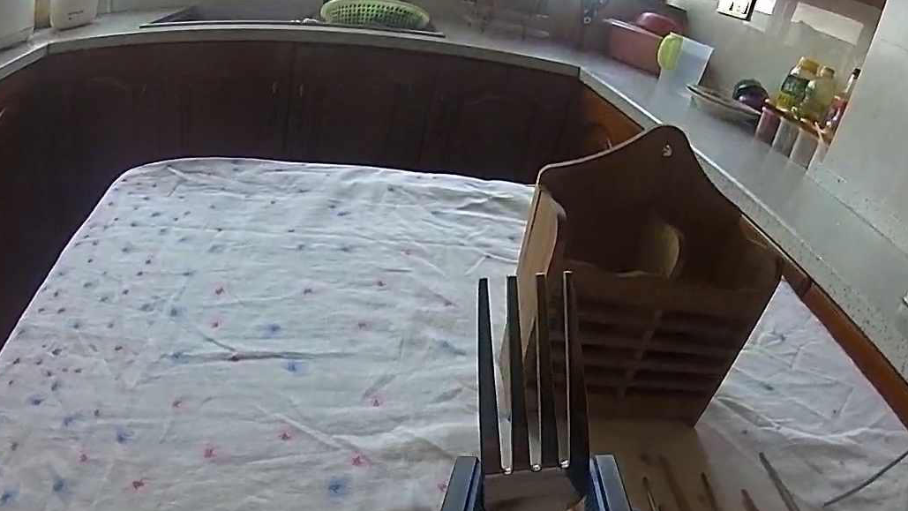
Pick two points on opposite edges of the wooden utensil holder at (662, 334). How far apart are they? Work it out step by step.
True size ≈ 19.2 cm
Edges: (639, 418), (657, 127)
Apparent size = √((657 - 639)² + (418 - 127)²) = 292 px
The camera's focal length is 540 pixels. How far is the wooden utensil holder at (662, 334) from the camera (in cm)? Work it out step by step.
Distance from the camera = focal length · true size / apparent size = 540 · 19.2 / 292 = 35.5 cm
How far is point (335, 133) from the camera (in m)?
1.226
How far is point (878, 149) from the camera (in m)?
0.814
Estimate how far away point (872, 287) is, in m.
0.579
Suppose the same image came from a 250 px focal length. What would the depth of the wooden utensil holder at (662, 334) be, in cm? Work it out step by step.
Distance from the camera = focal length · true size / apparent size = 250 · 19.2 / 292 = 16.4 cm
